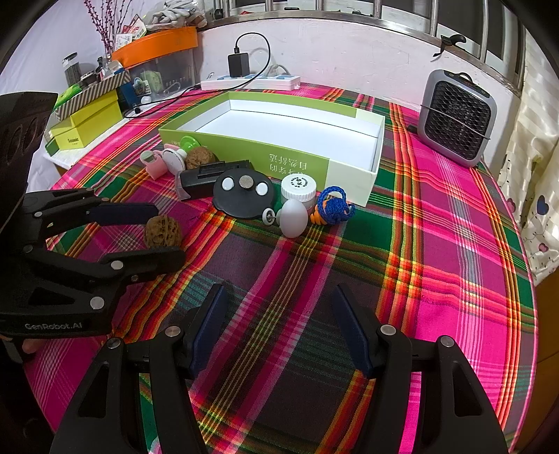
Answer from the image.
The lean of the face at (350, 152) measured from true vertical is 90 degrees.
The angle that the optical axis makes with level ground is 50 degrees.
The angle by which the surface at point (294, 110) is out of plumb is 4 degrees.
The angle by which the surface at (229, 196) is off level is 26 degrees.
